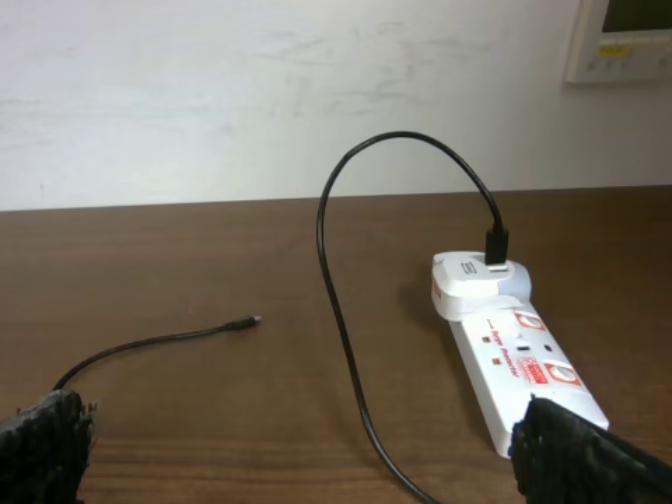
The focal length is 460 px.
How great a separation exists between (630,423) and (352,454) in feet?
0.598

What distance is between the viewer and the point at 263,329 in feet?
1.289

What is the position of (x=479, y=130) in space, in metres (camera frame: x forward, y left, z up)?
(0.611, -0.188, 0.160)

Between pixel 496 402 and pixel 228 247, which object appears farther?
pixel 228 247

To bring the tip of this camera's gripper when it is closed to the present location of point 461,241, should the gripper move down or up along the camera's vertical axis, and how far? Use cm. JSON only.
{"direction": "up", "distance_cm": 4.6}

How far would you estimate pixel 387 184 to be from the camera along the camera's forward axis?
25.16 inches

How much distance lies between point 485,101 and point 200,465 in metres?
0.529

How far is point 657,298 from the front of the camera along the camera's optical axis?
42.7 cm

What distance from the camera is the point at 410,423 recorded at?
307 mm

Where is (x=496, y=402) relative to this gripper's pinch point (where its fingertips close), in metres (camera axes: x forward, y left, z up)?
(0.194, -0.106, -0.059)

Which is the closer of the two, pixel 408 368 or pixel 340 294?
pixel 408 368

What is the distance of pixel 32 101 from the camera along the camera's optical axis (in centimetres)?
54.2

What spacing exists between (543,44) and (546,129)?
0.108 meters

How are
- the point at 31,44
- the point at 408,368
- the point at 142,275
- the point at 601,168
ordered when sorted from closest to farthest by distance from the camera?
the point at 408,368, the point at 142,275, the point at 31,44, the point at 601,168

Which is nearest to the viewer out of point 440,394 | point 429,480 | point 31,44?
point 429,480

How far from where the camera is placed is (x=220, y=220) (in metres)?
0.583

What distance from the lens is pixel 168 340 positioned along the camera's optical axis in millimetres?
379

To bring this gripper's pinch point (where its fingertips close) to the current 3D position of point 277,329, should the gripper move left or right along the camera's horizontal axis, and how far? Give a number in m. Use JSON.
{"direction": "left", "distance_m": 0.044}

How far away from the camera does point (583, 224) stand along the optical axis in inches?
22.05

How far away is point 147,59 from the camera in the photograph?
1.742 ft

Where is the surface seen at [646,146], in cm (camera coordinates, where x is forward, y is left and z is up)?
(64.0, -42.0, 14.4)

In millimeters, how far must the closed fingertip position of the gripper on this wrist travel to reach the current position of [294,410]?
235

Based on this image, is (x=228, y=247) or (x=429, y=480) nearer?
(x=429, y=480)

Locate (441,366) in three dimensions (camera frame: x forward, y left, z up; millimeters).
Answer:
(353, -80, -87)

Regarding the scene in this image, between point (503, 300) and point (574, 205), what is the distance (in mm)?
336

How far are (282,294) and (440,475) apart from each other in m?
0.220

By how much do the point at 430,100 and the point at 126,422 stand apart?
49.6 cm
